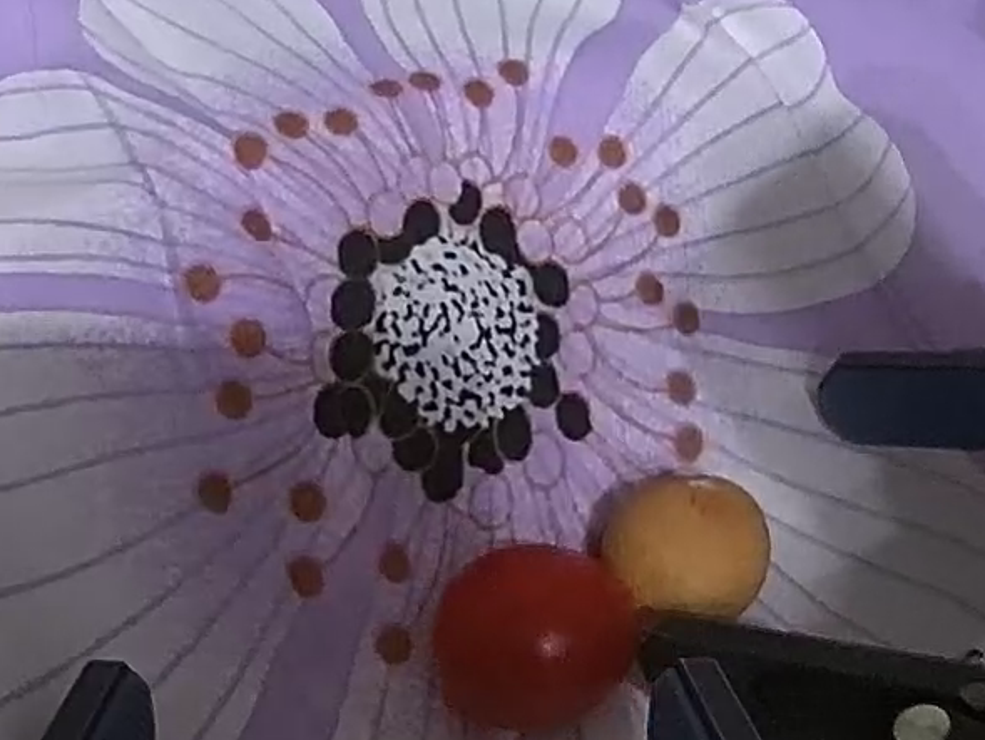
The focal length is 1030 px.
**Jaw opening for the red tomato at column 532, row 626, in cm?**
Approximately 2.9 cm

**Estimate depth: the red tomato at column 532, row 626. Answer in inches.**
Approximately 5.4 in

